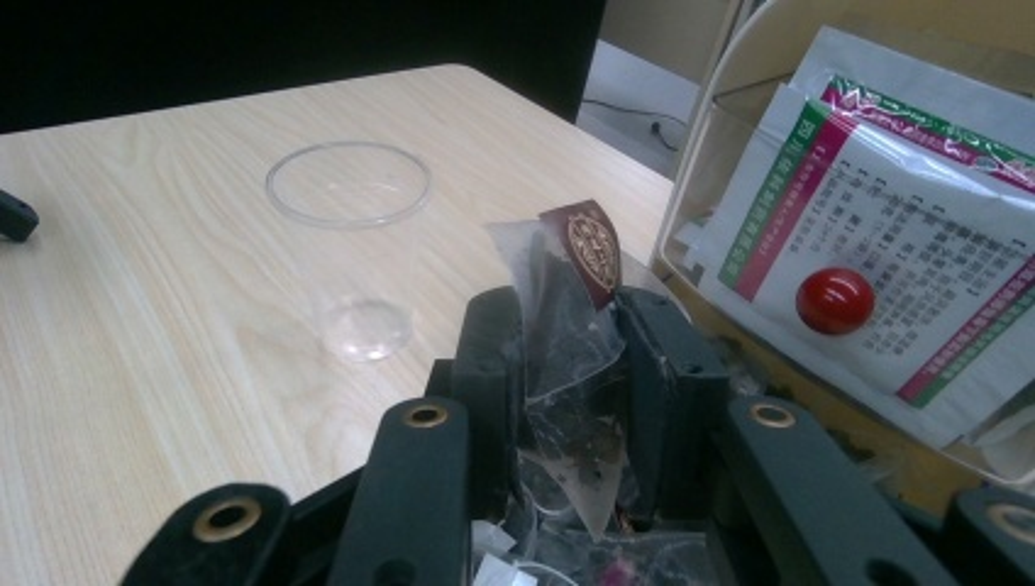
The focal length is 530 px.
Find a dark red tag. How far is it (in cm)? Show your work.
Location: (579, 223)
Edge pixels: (567, 206), (616, 285)
Size in pixels = sqrt((616 - 567)^2 + (285 - 206)^2) = 93 px
Actual size ≈ 1.8 cm
Depth = focal length * actual size / size in pixels = 530 * 1.8 / 93 = 10.3 cm
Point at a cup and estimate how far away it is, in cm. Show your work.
Location: (347, 189)
Edge pixels: (347, 142), (347, 360)
Size in pixels = 360 - 142 = 218 px
Actual size ≈ 11.0 cm
Depth = focal length * actual size / size in pixels = 530 * 11.0 / 218 = 26.7 cm
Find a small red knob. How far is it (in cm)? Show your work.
Location: (836, 299)
Edge pixels: (836, 269), (836, 333)
Size in pixels = 333 - 269 = 64 px
Actual size ≈ 1.6 cm
Depth = focal length * actual size / size in pixels = 530 * 1.6 / 64 = 13.2 cm
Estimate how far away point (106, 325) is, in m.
0.273
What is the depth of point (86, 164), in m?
0.377
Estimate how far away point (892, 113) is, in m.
0.128
